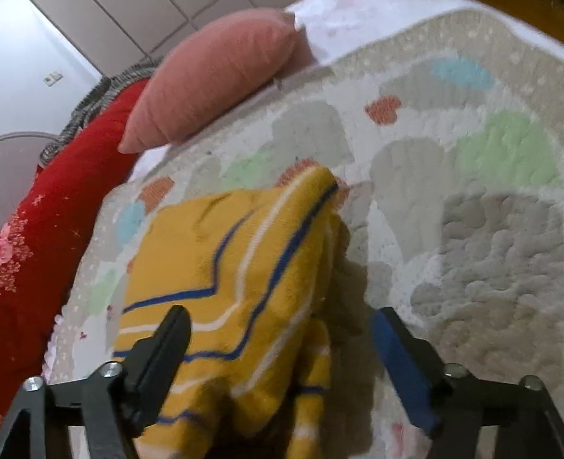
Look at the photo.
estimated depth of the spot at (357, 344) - 6.8 inches
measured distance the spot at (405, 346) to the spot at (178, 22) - 90.6 inches
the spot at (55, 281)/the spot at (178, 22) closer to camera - the spot at (55, 281)
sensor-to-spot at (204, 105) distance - 18.0 inches
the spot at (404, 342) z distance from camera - 3.4 inches
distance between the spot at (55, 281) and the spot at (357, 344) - 24.1 inches
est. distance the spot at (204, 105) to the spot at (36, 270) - 18.8 inches
